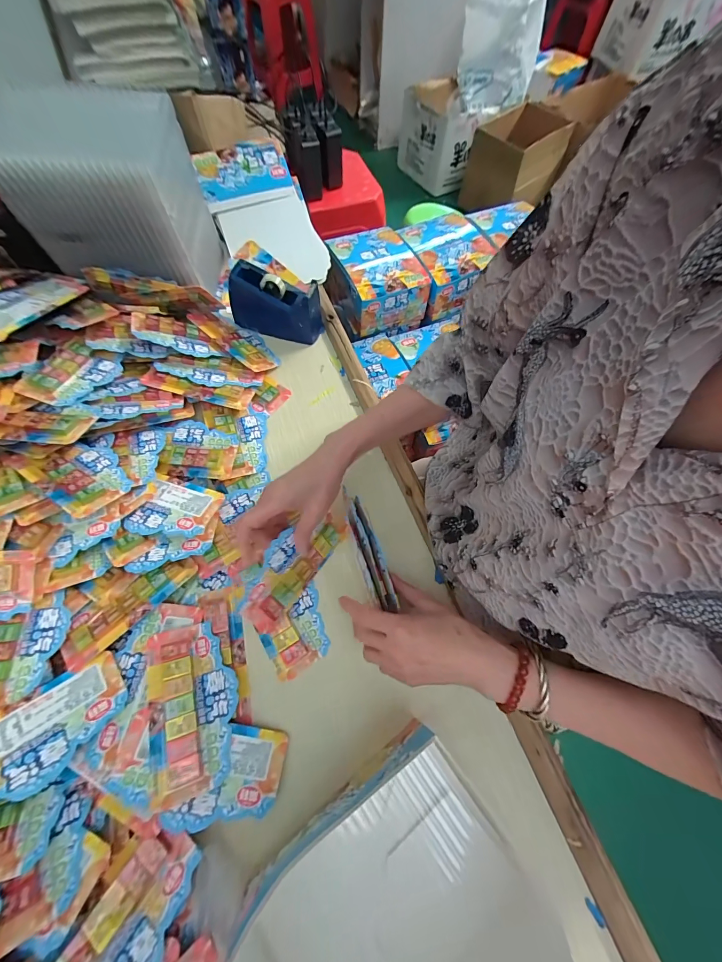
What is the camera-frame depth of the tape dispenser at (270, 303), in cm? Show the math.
Opposite edges: (228, 288), (323, 323)
Physical span across the line of sight ≈ 15.7 cm
Span in the image = √((323 - 228)² + (323 - 288)²) = 101 px
Focal length ≈ 350 px
Depth = focal length · physical span / span in the image = 350 · 15.7 / 101 = 54.4 cm
